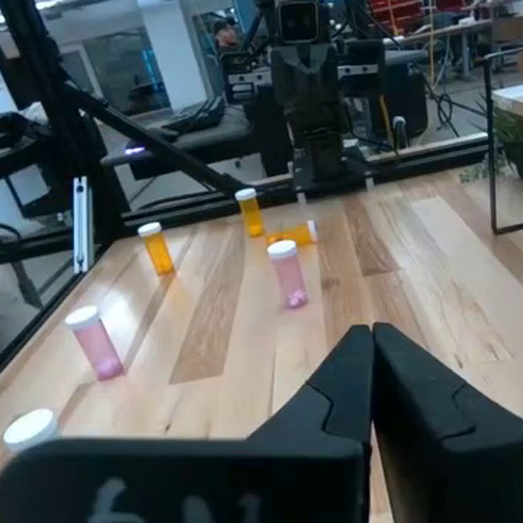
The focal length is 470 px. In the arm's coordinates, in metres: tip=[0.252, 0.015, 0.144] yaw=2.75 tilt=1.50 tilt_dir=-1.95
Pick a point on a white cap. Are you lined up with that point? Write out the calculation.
White cap: pixel (34, 429)
Going straight down, the gripper lands: below the image
Offset right in the image: about -0.205 m
Offset up in the image: about 0.113 m
Image right, in the arm's axes = (cos(yaw), sin(yaw)) = (cos(2.75), sin(2.75)) = (-0.924, 0.382)
Image up, in the arm's axes = (-sin(yaw), cos(yaw)) = (-0.382, -0.924)
Move = offset right * image right + offset up * image up = -0.205 * (-0.924, 0.382) + 0.113 * (-0.382, -0.924) = (0.146, -0.183) m
Goal = tip + move = (0.252, 0.015) + (0.146, -0.183) = (0.398, -0.168) m
Distance to move = sqrt(0.146^2 + (-0.183)^2) = 0.234 m
Lined up (within 0.02 m)? 0.234 >= 0.02, so no
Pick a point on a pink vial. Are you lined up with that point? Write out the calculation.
Pink vial: pixel (84, 321)
Going straight down, the gripper lands: below the image
Offset right in the image: about -0.232 m
Offset up in the image: about 0.233 m
Image right, in the arm's axes = (cos(yaw), sin(yaw)) = (cos(2.75), sin(2.75)) = (-0.924, 0.382)
Image up, in the arm's axes = (-sin(yaw), cos(yaw)) = (-0.382, -0.924)
Move = offset right * image right + offset up * image up = -0.232 * (-0.924, 0.382) + 0.233 * (-0.382, -0.924) = (0.125, -0.304) m
Goal = tip + move = (0.252, 0.015) + (0.125, -0.304) = (0.377, -0.289) m
Distance to move = sqrt(0.125^2 + (-0.304)^2) = 0.329 m
Lined up (within 0.02 m)? 0.329 >= 0.02, so no
